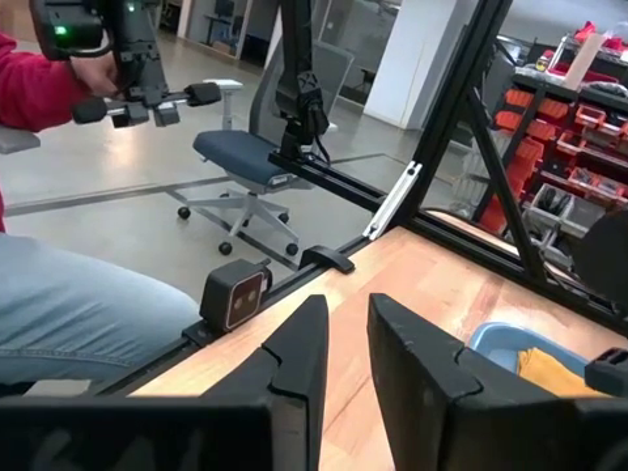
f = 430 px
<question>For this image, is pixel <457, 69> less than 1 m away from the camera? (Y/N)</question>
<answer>Y</answer>
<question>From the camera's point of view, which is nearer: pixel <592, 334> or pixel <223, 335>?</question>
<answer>pixel <223, 335></answer>
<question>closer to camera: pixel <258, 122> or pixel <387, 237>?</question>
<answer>pixel <387, 237></answer>
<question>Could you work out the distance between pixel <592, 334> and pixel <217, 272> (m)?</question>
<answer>0.507</answer>
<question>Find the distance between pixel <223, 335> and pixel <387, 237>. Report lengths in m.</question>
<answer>0.365</answer>
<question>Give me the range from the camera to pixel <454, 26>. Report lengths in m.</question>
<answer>5.050</answer>
